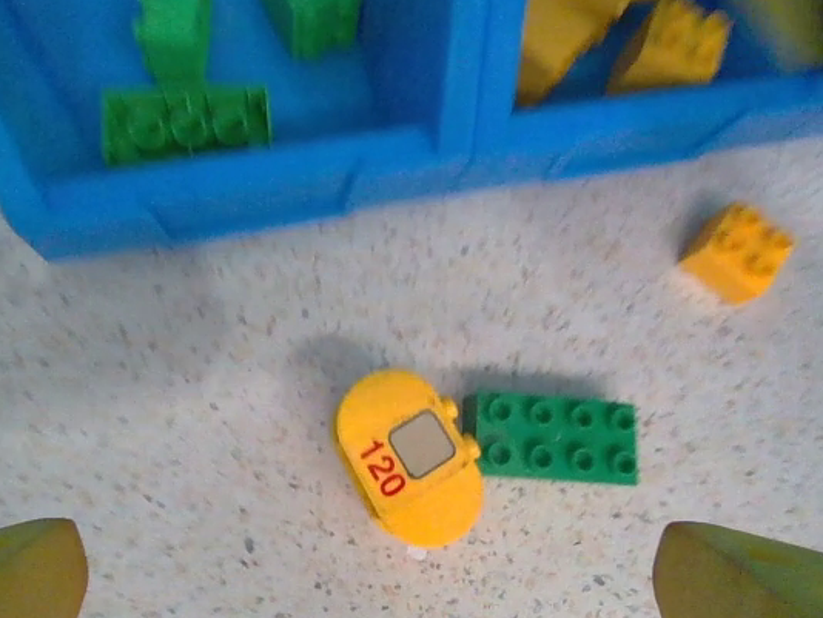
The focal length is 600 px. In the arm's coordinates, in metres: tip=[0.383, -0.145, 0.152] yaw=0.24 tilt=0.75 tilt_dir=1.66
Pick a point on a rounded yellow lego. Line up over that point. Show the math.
Rounded yellow lego: at (410, 461)
Going straight down, the gripper lands at: (315, 520)
Gap right in the picture ≈ 0.030 m
Gap up in the picture ≈ 0.021 m
Picture right, in the arm's axes = (cos(yaw), sin(yaw)) = (cos(0.24), sin(0.24)) = (0.971, 0.238)
Picture up, in the arm's axes = (-sin(yaw), cos(yaw)) = (-0.238, 0.971)
Move = gap right × picture right + gap up × picture up = 0.030 × (0.971, 0.238) + 0.021 × (-0.238, 0.971) = (0.024, 0.028) m
New position = tip + move = (0.383, -0.145) + (0.024, 0.028) = (0.407, -0.117) m
Distance to move = √(0.024² + 0.028²) = 0.037 m
Already lined up (within 0.02 m)? 0.037 ≥ 0.02, so no
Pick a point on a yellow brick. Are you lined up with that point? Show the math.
Yellow brick: at (739, 253)
Going straight down, the gripper lands at: (315, 520)
Gap right in the picture ≈ 0.175 m
Gap up in the picture ≈ 0.109 m
Picture right, in the arm's axes = (cos(yaw), sin(yaw)) = (cos(0.24), sin(0.24)) = (0.971, 0.238)
Picture up, in the arm's axes = (-sin(yaw), cos(yaw)) = (-0.238, 0.971)
Move = gap right × picture right + gap up × picture up = 0.175 × (0.971, 0.238) + 0.109 × (-0.238, 0.971) = (0.144, 0.147) m
New position = tip + move = (0.383, -0.145) + (0.144, 0.147) = (0.527, 0.002) m
Distance to move = √(0.144² + 0.147²) = 0.206 m
Lined up (within 0.02 m)? 0.206 ≥ 0.02, so no
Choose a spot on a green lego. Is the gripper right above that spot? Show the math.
Green lego: at (530, 435)
Going straight down, the gripper lands at: (315, 520)
Gap right in the picture ≈ 0.078 m
Gap up in the picture ≈ 0.031 m
Picture right, in the arm's axes = (cos(yaw), sin(yaw)) = (cos(0.24), sin(0.24)) = (0.971, 0.238)
Picture up, in the arm's axes = (-sin(yaw), cos(yaw)) = (-0.238, 0.971)
Move = gap right × picture right + gap up × picture up = 0.078 × (0.971, 0.238) + 0.031 × (-0.238, 0.971) = (0.068, 0.049) m
New position = tip + move = (0.383, -0.145) + (0.068, 0.049) = (0.451, -0.096) m
Distance to move = √(0.068² + 0.049²) = 0.084 m
Lined up (within 0.02 m)? 0.084 ≥ 0.02, so no
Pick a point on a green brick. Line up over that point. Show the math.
Green brick: at (174, 122)
Going straight down, the gripper lands at: (315, 520)
Gap right in the picture ≈ -0.061 m
Gap up in the picture ≈ 0.148 m
Picture right, in the arm's axes = (cos(yaw), sin(yaw)) = (cos(0.24), sin(0.24)) = (0.971, 0.238)
Picture up, in the arm's axes = (-sin(yaw), cos(yaw)) = (-0.238, 0.971)
Move = gap right × picture right + gap up × picture up = -0.061 × (0.971, 0.238) + 0.148 × (-0.238, 0.971) = (-0.094, 0.129) m
New position = tip + move = (0.383, -0.145) + (-0.094, 0.129) = (0.289, -0.016) m
Distance to move = √((-0.094)² + 0.129²) = 0.160 m
Already lined up (within 0.02 m)? 0.160 ≥ 0.02, so no
